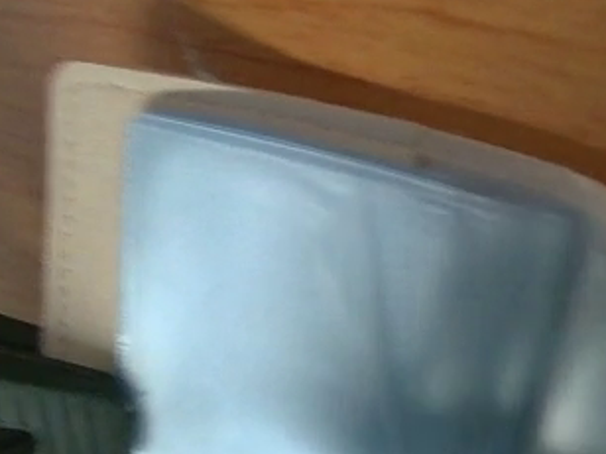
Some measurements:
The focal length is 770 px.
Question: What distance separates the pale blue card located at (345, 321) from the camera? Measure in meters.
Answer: That's 0.102 m.

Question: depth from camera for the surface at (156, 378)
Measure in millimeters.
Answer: It's about 124 mm away.

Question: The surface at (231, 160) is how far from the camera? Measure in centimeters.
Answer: About 10.7 cm.

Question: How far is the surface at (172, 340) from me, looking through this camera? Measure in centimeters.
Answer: It's 12.0 cm away.

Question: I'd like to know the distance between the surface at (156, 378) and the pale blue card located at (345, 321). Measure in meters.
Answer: Roughly 0.039 m.

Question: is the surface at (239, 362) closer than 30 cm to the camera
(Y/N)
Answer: Y

